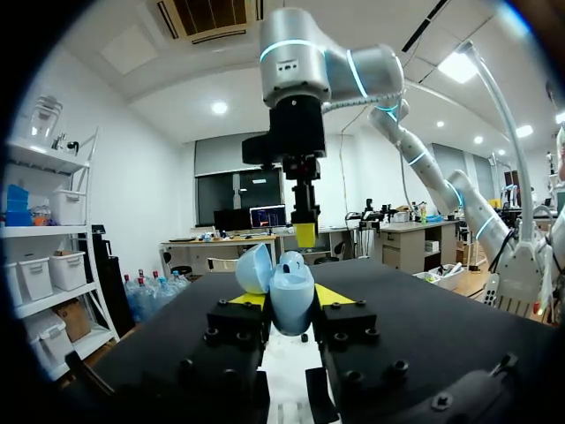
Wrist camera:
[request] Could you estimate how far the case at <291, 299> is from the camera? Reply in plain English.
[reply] The distance from the camera to the case at <291, 299> is 0.091 meters.
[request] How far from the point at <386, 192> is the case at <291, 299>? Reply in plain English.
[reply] Taking depth into account, the case at <291, 299> and the point at <386, 192> are 3.153 meters apart.
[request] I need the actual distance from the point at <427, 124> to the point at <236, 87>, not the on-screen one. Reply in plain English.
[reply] Straight-line distance, the point at <427, 124> to the point at <236, 87>: 3.107 meters.
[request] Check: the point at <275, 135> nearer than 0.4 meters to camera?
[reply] yes
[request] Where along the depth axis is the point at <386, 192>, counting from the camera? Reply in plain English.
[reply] The point at <386, 192> appears at a camera distance of 2.786 meters.
